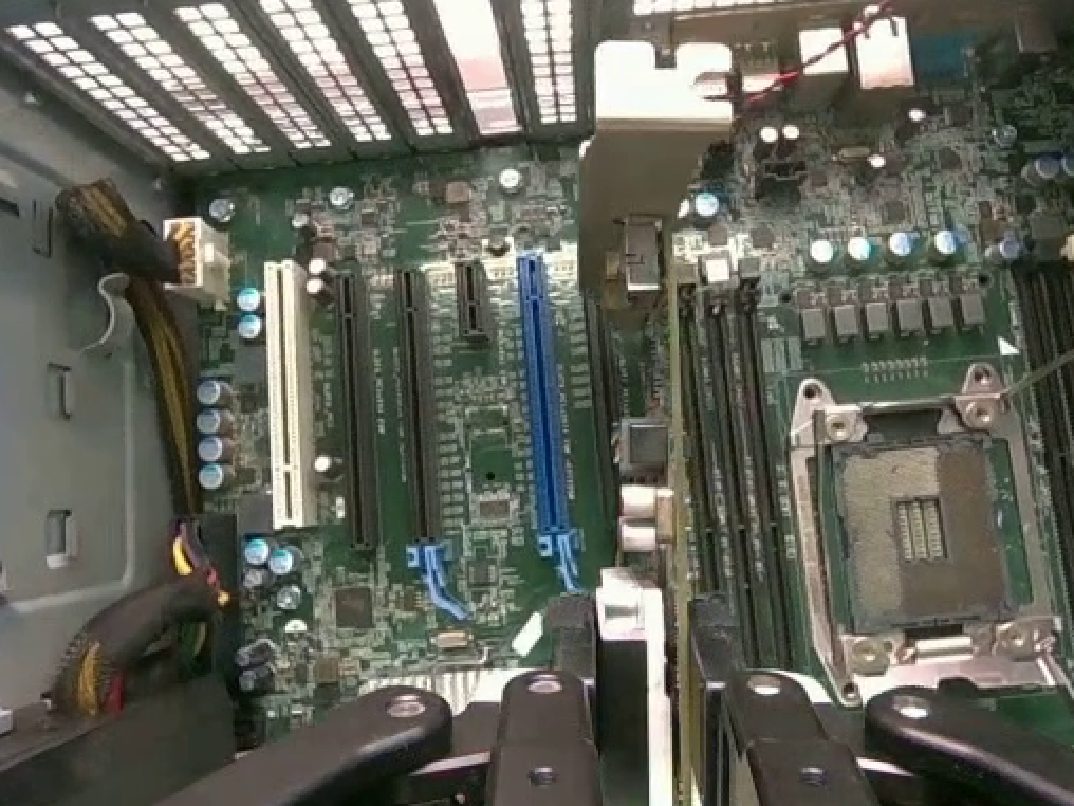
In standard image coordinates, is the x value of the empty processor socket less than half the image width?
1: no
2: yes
1
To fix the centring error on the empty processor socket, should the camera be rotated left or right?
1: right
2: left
1
